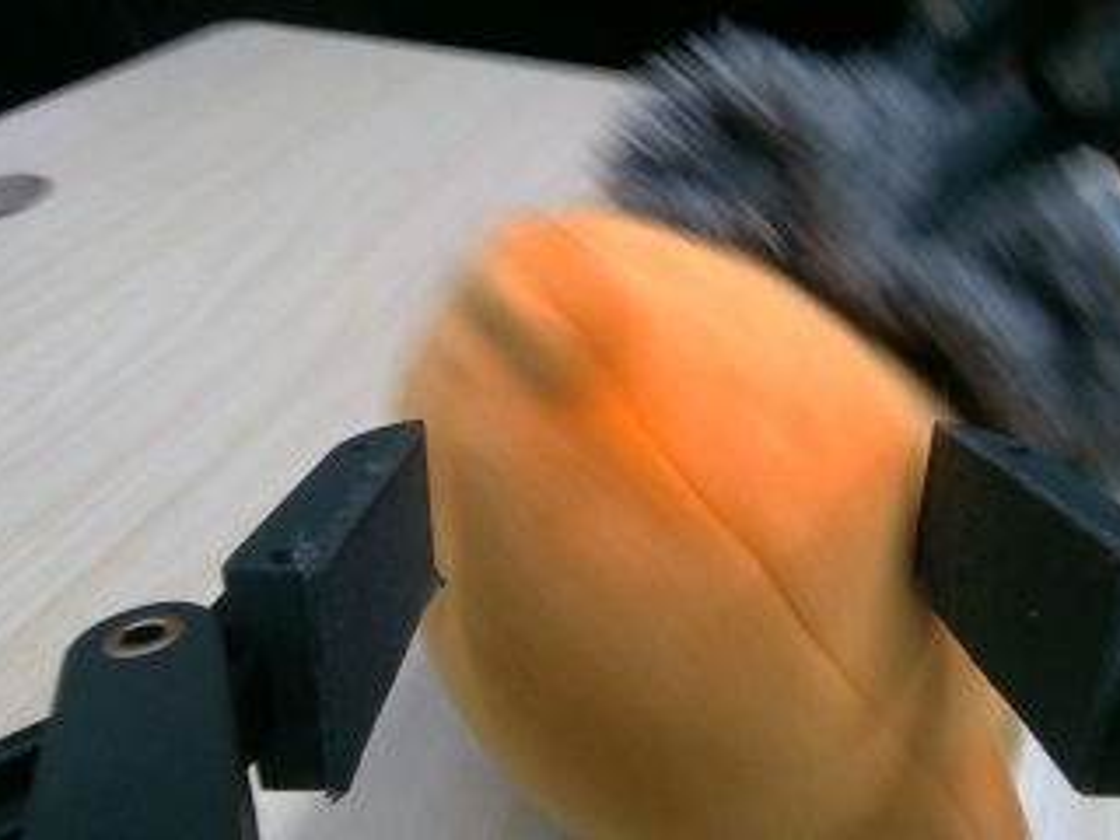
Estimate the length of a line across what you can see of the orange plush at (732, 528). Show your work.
Real span ≈ 6.2 cm
Endpoints: (439, 556), (916, 512)
Span in the image = √((916 - 439)² + (556 - 512)²) = 479 px
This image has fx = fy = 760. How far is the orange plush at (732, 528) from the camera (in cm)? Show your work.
Distance = focal length × real span / span in the image = 760 × 6.2 / 479 = 9.8 cm
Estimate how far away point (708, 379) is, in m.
0.107
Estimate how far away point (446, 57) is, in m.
0.480
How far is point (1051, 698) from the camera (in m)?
0.074
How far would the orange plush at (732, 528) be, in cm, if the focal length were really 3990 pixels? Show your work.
Distance = focal length × real span / span in the image = 3990 × 6.2 / 479 = 51.6 cm
